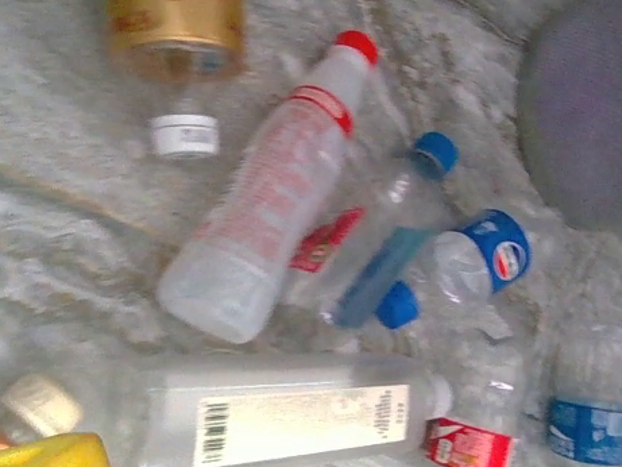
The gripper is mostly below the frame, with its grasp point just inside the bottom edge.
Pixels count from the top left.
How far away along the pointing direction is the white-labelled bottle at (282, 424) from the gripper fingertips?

13.5 centimetres.

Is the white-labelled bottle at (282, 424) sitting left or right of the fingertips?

Left.

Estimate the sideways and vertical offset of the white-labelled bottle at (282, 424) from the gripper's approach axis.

4.3 centimetres left; 11.6 centimetres down.

